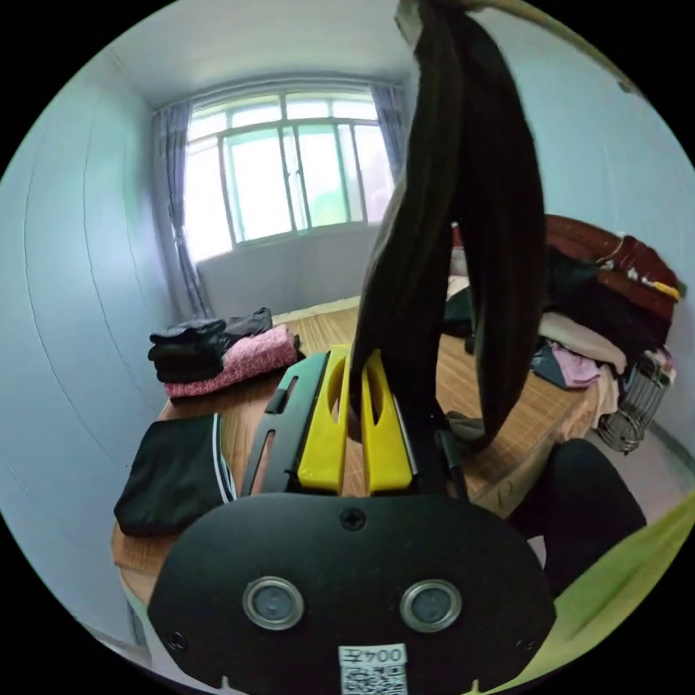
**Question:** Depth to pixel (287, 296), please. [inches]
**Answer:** 101.0 inches, roughly.

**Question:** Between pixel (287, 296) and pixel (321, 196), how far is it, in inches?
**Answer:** Roughly 53.2 inches.

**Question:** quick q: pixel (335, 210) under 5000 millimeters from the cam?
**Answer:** Yes

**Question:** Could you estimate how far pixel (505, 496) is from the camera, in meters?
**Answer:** I'd estimate 0.356 meters.

